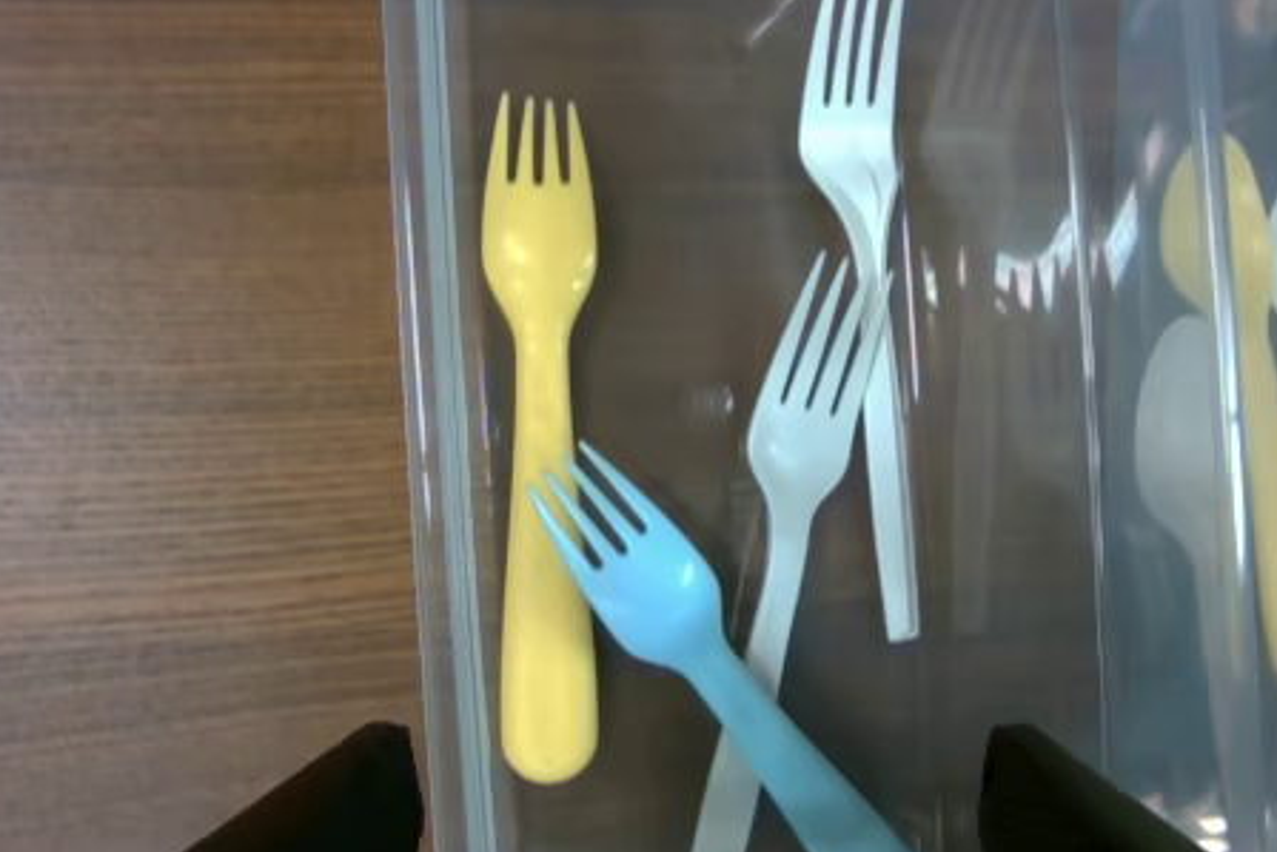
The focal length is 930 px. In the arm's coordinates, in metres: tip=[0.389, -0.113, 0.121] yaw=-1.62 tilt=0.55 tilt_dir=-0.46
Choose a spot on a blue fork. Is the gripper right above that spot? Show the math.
Blue fork: at (722, 696)
Going straight down, the gripper lands at: (576, 610)
Offset right in the picture ≈ 0.033 m
Offset up in the picture ≈ -0.019 m
Picture right, in the arm's axes = (cos(yaw), sin(yaw)) = (cos(-1.62), sin(-1.62)) = (-0.049, -0.999)
Picture up, in the arm's axes = (-sin(yaw), cos(yaw)) = (0.999, -0.049)
Move = offset right * picture right + offset up * picture up = 0.033 * (-0.049, -0.999) + (-0.019) * (0.999, -0.049) = (-0.021, -0.032) m
New position = tip + move = (0.389, -0.113) + (-0.021, -0.032) = (0.368, -0.145) m
Length of the move = sqrt((-0.021)^2 + (-0.032)^2) = 0.038 m
Lined up (within 0.02 m)? 0.038 >= 0.02, so no
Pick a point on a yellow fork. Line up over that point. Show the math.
Yellow fork: at (543, 497)
Going straight down, the gripper lands at: (576, 610)
Offset right in the picture ≈ -0.009 m
Offset up in the picture ≈ 0.027 m
Picture right, in the arm's axes = (cos(yaw), sin(yaw)) = (cos(-1.62), sin(-1.62)) = (-0.049, -0.999)
Picture up, in the arm's axes = (-sin(yaw), cos(yaw)) = (0.999, -0.049)
Move = offset right * picture right + offset up * picture up = -0.009 * (-0.049, -0.999) + 0.027 * (0.999, -0.049) = (0.027, 0.008) m
New position = tip + move = (0.389, -0.113) + (0.027, 0.008) = (0.416, -0.105) m
Length of the move = sqrt(0.027^2 + 0.008^2) = 0.028 m
Lined up before moving (within 0.02 m)? 0.028 >= 0.02, so no
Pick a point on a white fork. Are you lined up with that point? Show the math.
White fork: at (776, 522)
Going straight down, the gripper lands at: (576, 610)
Offset right in the picture ≈ 0.051 m
Offset up in the picture ≈ 0.021 m
Picture right, in the arm's axes = (cos(yaw), sin(yaw)) = (cos(-1.62), sin(-1.62)) = (-0.049, -0.999)
Picture up, in the arm's axes = (-sin(yaw), cos(yaw)) = (0.999, -0.049)
Move = offset right * picture right + offset up * picture up = 0.051 * (-0.049, -0.999) + 0.021 * (0.999, -0.049) = (0.018, -0.052) m
New position = tip + move = (0.389, -0.113) + (0.018, -0.052) = (0.407, -0.165) m
Length of the move = sqrt(0.018^2 + (-0.052)^2) = 0.055 m
Lined up (within 0.02 m)? 0.055 >= 0.02, so no
